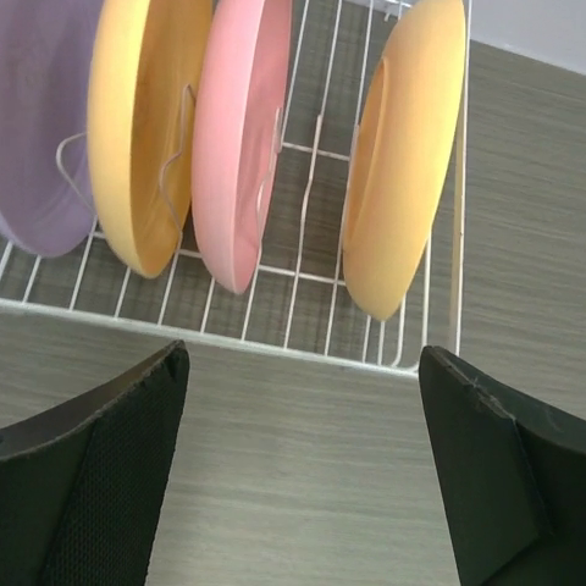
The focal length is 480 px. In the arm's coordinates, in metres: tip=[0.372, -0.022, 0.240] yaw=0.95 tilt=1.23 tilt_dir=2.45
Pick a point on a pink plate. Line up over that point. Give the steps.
Pink plate: at (239, 103)
Spot straight below the gripper: (248, 418)
Gap right in the picture ≈ -0.026 m
Gap up in the picture ≈ 0.110 m
Picture right, in the arm's axes = (cos(yaw), sin(yaw)) = (cos(0.95), sin(0.95)) = (0.582, 0.813)
Picture up, in the arm's axes = (-sin(yaw), cos(yaw)) = (-0.813, 0.582)
Move = gap right × picture right + gap up × picture up = -0.026 × (0.582, 0.813) + 0.110 × (-0.813, 0.582) = (-0.105, 0.043) m
Target = tip + move = (0.372, -0.022) + (-0.105, 0.043) = (0.267, 0.021) m
Length of the move = √((-0.105)² + 0.043²) = 0.113 m
Lined up already (within 0.02 m)? 0.113 ≥ 0.02, so no
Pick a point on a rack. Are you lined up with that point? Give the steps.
Rack: at (297, 311)
Spot straight below the gripper: (248, 418)
Gap right in the picture ≈ 0.034 m
Gap up in the picture ≈ 0.082 m
Picture right, in the arm's axes = (cos(yaw), sin(yaw)) = (cos(0.95), sin(0.95)) = (0.582, 0.813)
Picture up, in the arm's axes = (-sin(yaw), cos(yaw)) = (-0.813, 0.582)
Move = gap right × picture right + gap up × picture up = 0.034 × (0.582, 0.813) + 0.082 × (-0.813, 0.582) = (-0.047, 0.075) m
Target = tip + move = (0.372, -0.022) + (-0.047, 0.075) = (0.325, 0.053) m
Length of the move = √((-0.047)² + 0.075²) = 0.089 m
Lined up (within 0.02 m)? 0.089 ≥ 0.02, so no
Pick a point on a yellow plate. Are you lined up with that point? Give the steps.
Yellow plate: at (413, 98)
Spot straight below the gripper: (248, 418)
Gap right in the picture ≈ 0.051 m
Gap up in the picture ≈ 0.124 m
Picture right, in the arm's axes = (cos(yaw), sin(yaw)) = (cos(0.95), sin(0.95)) = (0.582, 0.813)
Picture up, in the arm's axes = (-sin(yaw), cos(yaw)) = (-0.813, 0.582)
Move = gap right × picture right + gap up × picture up = 0.051 × (0.582, 0.813) + 0.124 × (-0.813, 0.582) = (-0.071, 0.114) m
Target = tip + move = (0.372, -0.022) + (-0.071, 0.114) = (0.301, 0.092) m
Length of the move = √((-0.071)² + 0.114²) = 0.134 m
Lined up (within 0.02 m)? 0.134 ≥ 0.02, so no
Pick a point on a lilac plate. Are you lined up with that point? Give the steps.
Lilac plate: at (12, 60)
Spot straight below the gripper: (248, 418)
Gap right in the picture ≈ -0.139 m
Gap up in the picture ≈ 0.162 m
Picture right, in the arm's axes = (cos(yaw), sin(yaw)) = (cos(0.95), sin(0.95)) = (0.582, 0.813)
Picture up, in the arm's axes = (-sin(yaw), cos(yaw)) = (-0.813, 0.582)
Move = gap right × picture right + gap up × picture up = -0.139 × (0.582, 0.813) + 0.162 × (-0.813, 0.582) = (-0.213, -0.019) m
Target = tip + move = (0.372, -0.022) + (-0.213, -0.019) = (0.159, -0.041) m
Length of the move = √((-0.213)² + (-0.019)²) = 0.214 m
Lined up (within 0.02 m)? 0.214 ≥ 0.02, so no
